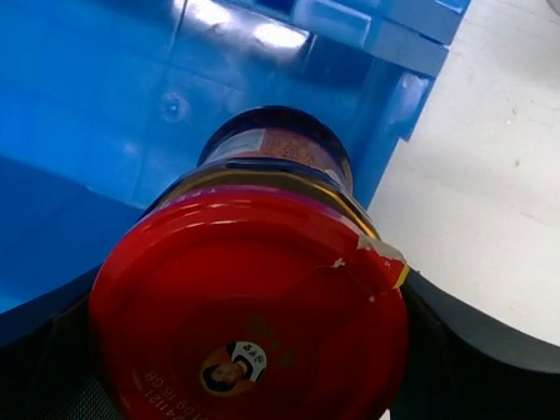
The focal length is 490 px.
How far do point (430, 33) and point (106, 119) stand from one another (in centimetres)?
18.1

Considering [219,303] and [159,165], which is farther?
[159,165]

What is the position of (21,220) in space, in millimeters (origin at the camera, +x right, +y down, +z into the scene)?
(-126, 5, 238)

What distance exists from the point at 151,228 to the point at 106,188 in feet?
0.68

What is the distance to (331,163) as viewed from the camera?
0.18 m

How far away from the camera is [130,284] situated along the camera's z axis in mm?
97

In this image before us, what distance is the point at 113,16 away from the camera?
25.2cm

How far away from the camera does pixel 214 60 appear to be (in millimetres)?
255

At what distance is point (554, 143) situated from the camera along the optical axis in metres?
0.26

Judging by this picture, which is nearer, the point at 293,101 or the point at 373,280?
the point at 373,280

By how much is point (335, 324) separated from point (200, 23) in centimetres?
20.0

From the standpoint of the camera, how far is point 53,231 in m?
0.24

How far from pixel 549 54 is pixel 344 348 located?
21.6 centimetres

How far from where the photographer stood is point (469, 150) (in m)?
0.26

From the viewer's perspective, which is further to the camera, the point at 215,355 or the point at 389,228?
the point at 389,228

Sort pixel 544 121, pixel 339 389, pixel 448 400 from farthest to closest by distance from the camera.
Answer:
pixel 544 121 → pixel 339 389 → pixel 448 400

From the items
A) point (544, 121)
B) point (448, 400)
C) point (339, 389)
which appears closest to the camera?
point (448, 400)

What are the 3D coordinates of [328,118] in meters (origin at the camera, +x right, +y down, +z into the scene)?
(0.026, -0.049, 0.260)

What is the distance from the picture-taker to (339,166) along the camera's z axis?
186 mm

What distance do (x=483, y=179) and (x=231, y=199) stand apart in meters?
0.21

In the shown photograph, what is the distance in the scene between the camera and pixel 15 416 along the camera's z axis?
75mm

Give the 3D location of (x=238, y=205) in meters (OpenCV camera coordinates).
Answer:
(-0.008, -0.001, 0.092)

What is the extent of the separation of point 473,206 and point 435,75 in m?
0.11
